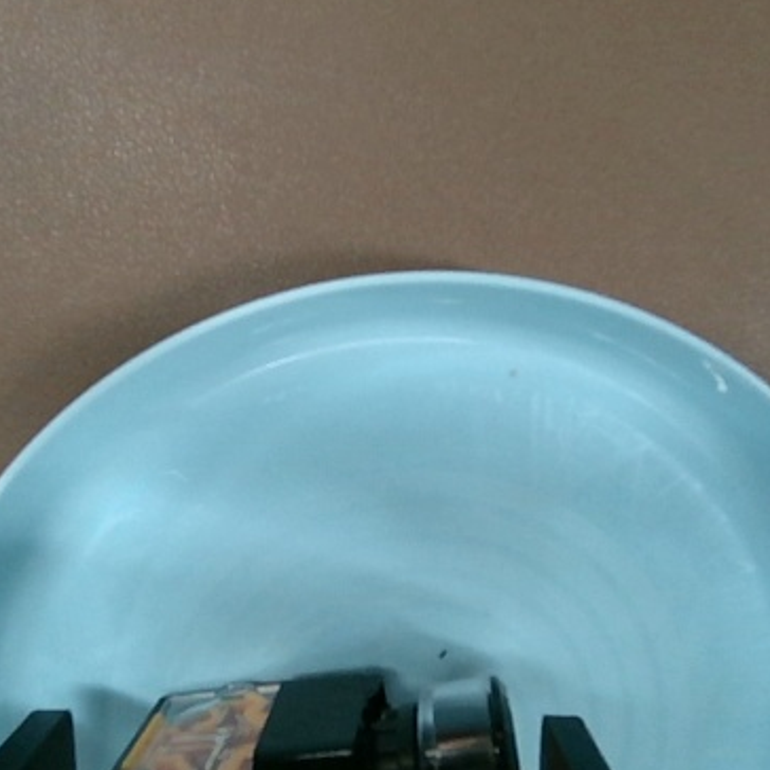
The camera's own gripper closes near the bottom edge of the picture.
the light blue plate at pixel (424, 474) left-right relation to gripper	Right.
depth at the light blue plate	15.3 cm.
